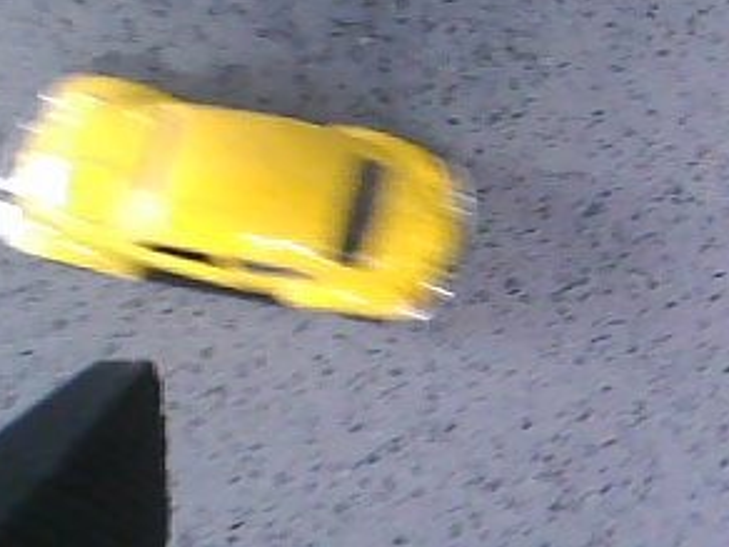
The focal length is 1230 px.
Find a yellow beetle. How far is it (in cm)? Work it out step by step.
Location: (128, 178)
Endpoints: (215, 287), (250, 113)
Size in pixels = √((250 - 215)² + (287 - 113)²) = 177 px
True size ≈ 4.2 cm
Depth = focal length · true size / size in pixels = 1230 · 4.2 / 177 = 29.2 cm
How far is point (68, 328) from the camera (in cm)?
31.2
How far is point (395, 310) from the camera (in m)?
0.295
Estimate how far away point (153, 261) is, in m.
0.288
